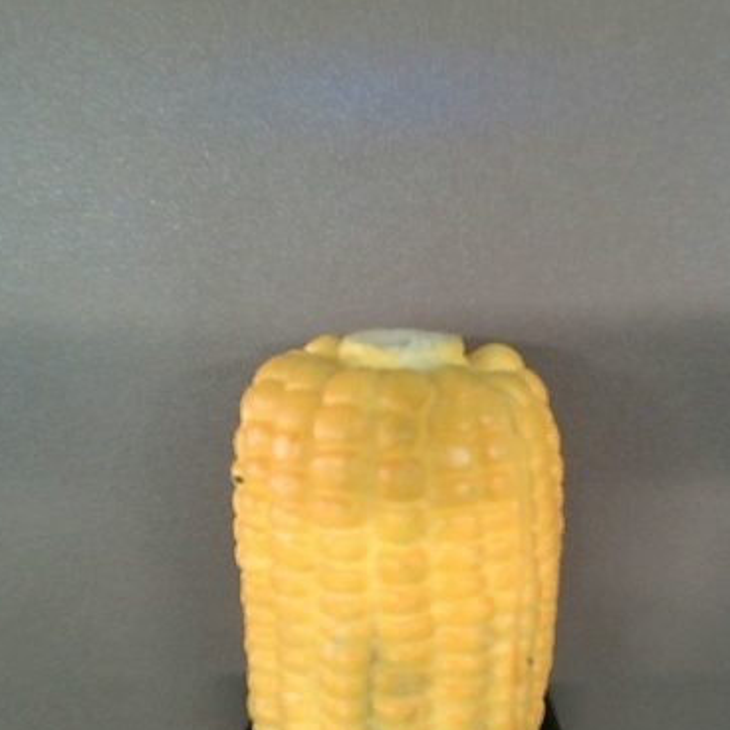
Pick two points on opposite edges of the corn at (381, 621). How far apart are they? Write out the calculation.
Real size: about 4.8 cm
Edges: (244, 621), (554, 621)
Size in pixels = 554 - 244 = 310 px
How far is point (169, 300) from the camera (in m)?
0.138
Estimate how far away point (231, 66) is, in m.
0.130
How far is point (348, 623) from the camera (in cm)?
10.9
